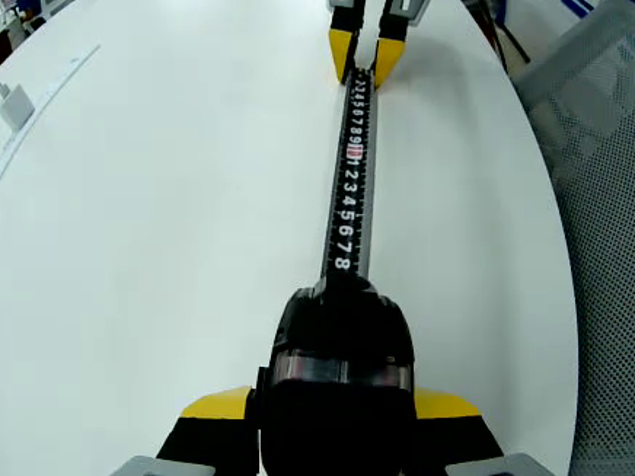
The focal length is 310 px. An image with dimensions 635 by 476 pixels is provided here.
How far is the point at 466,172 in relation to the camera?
0.701 feet

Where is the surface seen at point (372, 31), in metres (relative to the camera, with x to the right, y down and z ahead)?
(0.060, -0.248, 0.307)

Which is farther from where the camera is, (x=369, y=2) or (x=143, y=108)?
(x=369, y=2)

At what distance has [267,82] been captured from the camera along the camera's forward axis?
0.838 ft

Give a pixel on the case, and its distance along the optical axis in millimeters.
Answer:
(335, 382), 71 millimeters

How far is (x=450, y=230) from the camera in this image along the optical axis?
192 mm

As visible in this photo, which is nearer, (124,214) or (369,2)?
(124,214)

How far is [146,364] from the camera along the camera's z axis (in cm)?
15.2

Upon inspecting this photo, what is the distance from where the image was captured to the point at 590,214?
0.652 feet

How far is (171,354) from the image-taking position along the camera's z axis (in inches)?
6.14

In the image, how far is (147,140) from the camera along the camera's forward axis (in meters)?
0.226

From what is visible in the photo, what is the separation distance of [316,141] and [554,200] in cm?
20.6

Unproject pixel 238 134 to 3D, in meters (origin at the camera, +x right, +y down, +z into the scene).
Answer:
(-0.062, -0.079, 0.226)

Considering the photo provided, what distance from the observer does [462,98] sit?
255mm

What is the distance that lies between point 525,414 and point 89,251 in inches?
12.40

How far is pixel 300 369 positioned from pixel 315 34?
0.350 m

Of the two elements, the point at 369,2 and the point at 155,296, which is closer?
the point at 155,296

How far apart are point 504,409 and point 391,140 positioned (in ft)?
0.675
